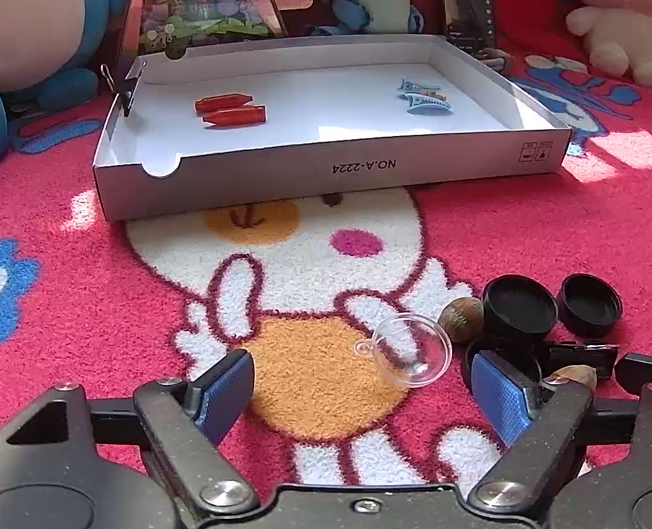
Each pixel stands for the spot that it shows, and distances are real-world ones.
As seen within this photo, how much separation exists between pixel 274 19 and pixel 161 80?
4.82 inches

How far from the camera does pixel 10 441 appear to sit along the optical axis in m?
0.071

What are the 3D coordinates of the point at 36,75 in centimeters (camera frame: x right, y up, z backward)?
(-26.8, 16.7, -34.4)

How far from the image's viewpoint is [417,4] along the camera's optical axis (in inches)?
19.48

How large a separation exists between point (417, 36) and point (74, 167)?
0.346 m

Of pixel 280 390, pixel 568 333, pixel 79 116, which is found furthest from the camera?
pixel 79 116

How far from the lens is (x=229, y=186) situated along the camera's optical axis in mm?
246

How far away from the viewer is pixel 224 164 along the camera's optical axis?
0.236 meters

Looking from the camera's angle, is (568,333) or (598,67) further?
(598,67)

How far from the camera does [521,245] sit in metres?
0.241

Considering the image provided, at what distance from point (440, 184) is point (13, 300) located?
25.3 cm

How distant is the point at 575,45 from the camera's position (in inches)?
20.76

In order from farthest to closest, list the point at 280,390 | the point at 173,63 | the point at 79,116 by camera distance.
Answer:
the point at 173,63 → the point at 79,116 → the point at 280,390

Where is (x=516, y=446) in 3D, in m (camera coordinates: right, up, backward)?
(0.032, -0.032, -0.072)

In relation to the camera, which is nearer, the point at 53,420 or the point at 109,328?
the point at 53,420

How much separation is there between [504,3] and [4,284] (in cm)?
62.0

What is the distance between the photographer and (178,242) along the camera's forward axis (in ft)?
0.769

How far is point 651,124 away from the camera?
389 millimetres

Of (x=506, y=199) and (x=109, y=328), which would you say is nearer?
(x=109, y=328)

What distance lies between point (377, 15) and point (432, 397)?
1.303 feet

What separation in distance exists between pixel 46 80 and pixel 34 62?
3.0 cm

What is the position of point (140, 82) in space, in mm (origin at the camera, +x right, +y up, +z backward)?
(-175, 166, -391)

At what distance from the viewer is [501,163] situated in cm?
28.2
